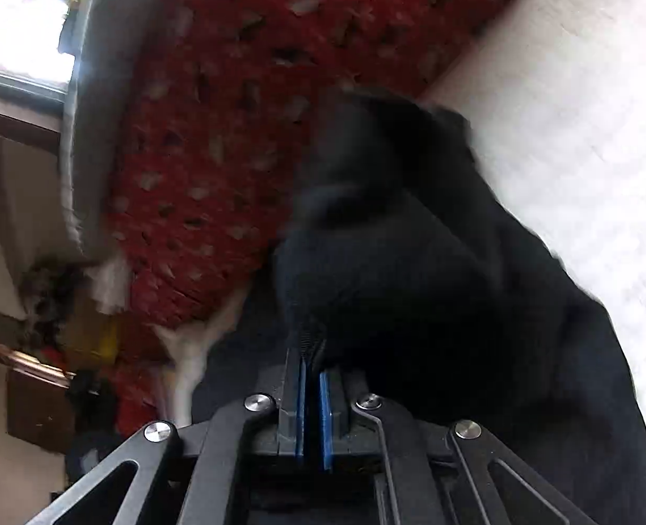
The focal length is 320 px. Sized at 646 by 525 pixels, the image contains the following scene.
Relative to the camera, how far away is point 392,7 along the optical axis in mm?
242

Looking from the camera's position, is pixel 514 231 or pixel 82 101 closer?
pixel 514 231

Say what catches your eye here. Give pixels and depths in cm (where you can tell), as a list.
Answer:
- red blanket [281, 67]: 30.0 cm
- garment [407, 272]
- white cover [617, 130]

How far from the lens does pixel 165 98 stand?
1.050 ft

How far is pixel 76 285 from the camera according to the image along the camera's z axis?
0.876 metres

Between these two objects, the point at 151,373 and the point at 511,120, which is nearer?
the point at 511,120

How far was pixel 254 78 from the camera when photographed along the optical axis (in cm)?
31.0

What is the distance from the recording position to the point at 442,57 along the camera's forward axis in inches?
11.12

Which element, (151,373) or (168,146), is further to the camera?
(151,373)

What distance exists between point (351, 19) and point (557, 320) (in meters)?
0.311

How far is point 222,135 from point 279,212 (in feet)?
0.492

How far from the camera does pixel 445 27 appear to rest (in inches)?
10.00

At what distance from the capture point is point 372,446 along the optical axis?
0.224ft

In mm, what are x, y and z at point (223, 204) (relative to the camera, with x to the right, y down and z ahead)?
(-147, -86, 461)

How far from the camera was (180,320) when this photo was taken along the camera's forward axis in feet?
2.454

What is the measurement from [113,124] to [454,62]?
16.70 inches

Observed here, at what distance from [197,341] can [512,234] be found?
73.9cm

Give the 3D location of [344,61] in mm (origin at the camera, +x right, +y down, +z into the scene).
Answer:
(25, -211, 295)
